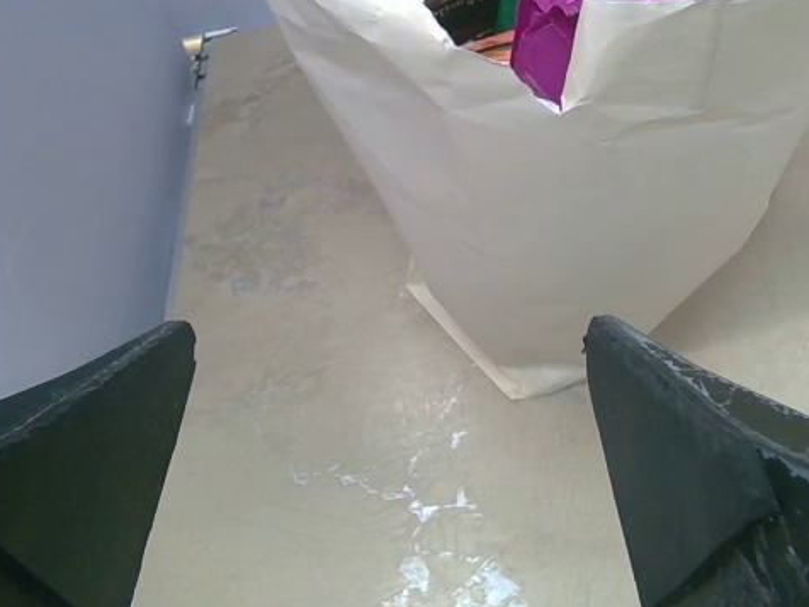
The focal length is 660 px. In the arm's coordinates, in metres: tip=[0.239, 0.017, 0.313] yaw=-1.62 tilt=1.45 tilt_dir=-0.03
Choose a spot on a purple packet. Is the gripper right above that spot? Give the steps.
Purple packet: pixel (546, 26)
Going straight down, the gripper lands at: (508, 552)
Error right in the image ≈ 0.050 m
Error up in the image ≈ 0.144 m
Image right, in the arm's axes = (cos(yaw), sin(yaw)) = (cos(-1.62), sin(-1.62)) = (-0.049, -0.999)
Image up, in the arm's axes = (-sin(yaw), cos(yaw)) = (0.999, -0.049)
Move = error right × image right + error up × image up = 0.050 × (-0.049, -0.999) + 0.144 × (0.999, -0.049) = (0.141, -0.057) m
Target = tip + move = (0.239, 0.017) + (0.141, -0.057) = (0.380, -0.040) m
Distance to move = √(0.141² + (-0.057)²) = 0.152 m
Lined up (within 0.02 m)? 0.152 ≥ 0.02, so no
